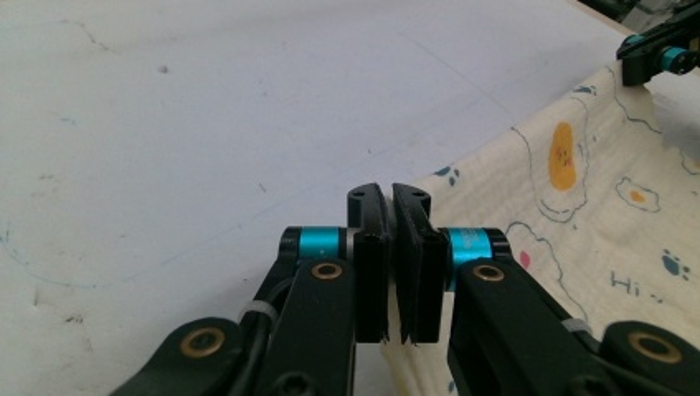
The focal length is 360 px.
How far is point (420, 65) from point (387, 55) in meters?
0.027

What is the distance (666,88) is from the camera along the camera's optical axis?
370mm

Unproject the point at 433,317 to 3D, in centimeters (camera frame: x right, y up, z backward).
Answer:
(1.9, -2.7, -8.1)

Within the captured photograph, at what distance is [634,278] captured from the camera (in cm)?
19.0

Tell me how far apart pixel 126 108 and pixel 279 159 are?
0.272ft

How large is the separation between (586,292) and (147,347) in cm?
19.4

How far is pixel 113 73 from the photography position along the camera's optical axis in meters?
0.196

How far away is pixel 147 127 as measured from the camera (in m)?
0.178

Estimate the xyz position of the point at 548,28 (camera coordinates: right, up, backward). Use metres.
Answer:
(0.224, 0.191, -0.401)

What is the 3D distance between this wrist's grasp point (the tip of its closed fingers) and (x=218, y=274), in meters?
0.070

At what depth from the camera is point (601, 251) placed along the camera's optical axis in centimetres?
19.7

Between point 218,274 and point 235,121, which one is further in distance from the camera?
point 235,121

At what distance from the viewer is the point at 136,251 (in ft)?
0.453

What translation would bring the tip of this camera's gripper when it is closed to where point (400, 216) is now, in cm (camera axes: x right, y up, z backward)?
(0.3, 0.3, 2.0)

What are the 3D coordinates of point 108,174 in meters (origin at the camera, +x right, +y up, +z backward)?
(-0.106, 0.011, -0.156)

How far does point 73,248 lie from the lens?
0.133 meters

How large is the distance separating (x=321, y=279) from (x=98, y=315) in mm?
100

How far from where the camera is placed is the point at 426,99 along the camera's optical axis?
9.88 inches

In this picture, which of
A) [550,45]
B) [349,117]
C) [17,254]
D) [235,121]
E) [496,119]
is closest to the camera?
[17,254]

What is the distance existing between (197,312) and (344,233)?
0.256ft

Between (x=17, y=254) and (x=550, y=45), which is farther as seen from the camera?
(x=550, y=45)

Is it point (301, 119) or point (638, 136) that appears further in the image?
point (638, 136)

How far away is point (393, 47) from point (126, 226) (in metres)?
0.232

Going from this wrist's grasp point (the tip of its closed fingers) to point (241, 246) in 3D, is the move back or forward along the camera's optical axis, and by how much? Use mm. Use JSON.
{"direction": "forward", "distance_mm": 36}

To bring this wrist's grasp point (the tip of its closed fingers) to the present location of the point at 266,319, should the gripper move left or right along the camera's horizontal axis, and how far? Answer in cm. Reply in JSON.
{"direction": "left", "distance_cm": 2.5}

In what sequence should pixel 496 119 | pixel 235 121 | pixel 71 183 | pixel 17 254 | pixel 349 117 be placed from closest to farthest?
pixel 17 254 < pixel 71 183 < pixel 235 121 < pixel 349 117 < pixel 496 119

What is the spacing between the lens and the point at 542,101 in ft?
0.950
